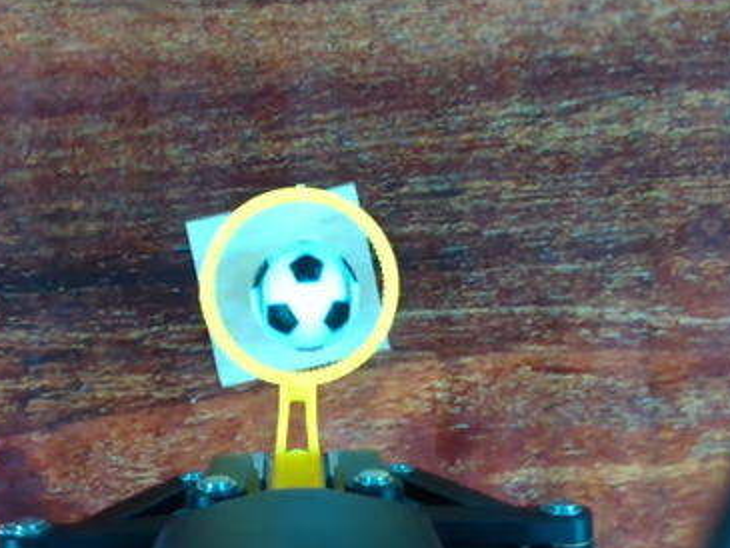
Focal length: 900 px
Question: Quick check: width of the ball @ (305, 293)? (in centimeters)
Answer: 3.4 cm

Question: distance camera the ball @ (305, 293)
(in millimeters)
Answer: 278 mm

